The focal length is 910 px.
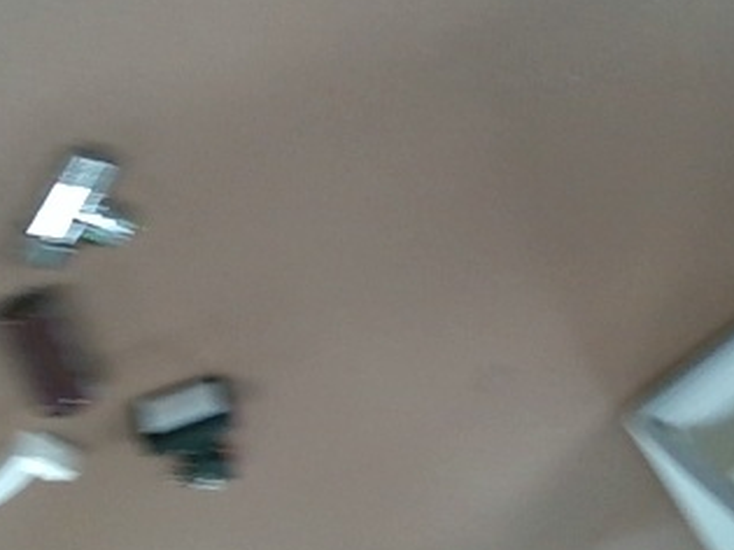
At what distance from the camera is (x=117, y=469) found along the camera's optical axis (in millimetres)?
503

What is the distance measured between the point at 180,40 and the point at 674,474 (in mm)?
378

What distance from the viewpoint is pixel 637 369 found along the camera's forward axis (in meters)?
0.585

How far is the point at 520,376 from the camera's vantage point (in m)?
0.559

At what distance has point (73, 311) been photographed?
17.95 inches

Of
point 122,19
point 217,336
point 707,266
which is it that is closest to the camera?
point 122,19

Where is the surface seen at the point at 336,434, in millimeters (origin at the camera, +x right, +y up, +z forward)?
(-18, -95, 537)

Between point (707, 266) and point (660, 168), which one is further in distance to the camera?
point (707, 266)

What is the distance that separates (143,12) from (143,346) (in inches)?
6.74

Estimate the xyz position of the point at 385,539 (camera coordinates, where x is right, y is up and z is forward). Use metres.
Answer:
(0.012, -0.172, 0.583)

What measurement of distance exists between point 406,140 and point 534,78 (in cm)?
7.6

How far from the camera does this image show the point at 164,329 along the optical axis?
0.476 metres

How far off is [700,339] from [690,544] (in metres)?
0.182

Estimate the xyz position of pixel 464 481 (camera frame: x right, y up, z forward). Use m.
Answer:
(0.063, -0.133, 0.582)

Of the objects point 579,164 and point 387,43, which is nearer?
point 387,43

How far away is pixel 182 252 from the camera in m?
0.460

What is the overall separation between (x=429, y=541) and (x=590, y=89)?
0.306 metres

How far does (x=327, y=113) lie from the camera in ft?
1.485

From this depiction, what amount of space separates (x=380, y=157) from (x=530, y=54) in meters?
0.094

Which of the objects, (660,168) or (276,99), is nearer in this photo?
(276,99)

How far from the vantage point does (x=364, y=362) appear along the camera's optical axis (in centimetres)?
52.2

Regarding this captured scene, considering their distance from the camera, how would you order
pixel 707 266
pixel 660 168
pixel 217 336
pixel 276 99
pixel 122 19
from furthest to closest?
pixel 707 266 → pixel 660 168 → pixel 217 336 → pixel 276 99 → pixel 122 19

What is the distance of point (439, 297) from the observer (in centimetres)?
51.7
